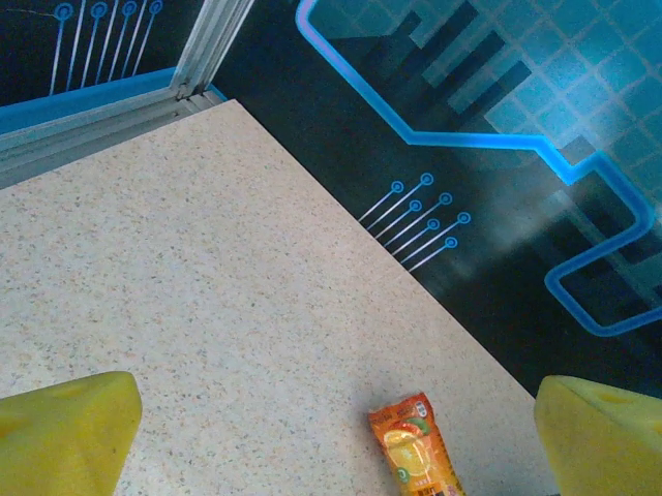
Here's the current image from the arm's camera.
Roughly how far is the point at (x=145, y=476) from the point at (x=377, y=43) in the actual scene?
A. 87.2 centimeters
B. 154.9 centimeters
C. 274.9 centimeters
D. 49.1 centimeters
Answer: D. 49.1 centimeters
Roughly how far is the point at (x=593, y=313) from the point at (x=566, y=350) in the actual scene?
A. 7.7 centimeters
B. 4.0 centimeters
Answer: A. 7.7 centimeters
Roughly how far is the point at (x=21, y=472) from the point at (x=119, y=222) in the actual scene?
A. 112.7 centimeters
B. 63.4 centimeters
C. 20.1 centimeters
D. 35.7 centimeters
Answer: D. 35.7 centimeters
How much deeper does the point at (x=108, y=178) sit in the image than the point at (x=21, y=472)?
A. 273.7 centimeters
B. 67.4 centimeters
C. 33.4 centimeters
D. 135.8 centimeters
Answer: C. 33.4 centimeters
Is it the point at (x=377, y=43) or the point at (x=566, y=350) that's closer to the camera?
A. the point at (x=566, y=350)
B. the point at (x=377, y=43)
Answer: B. the point at (x=377, y=43)
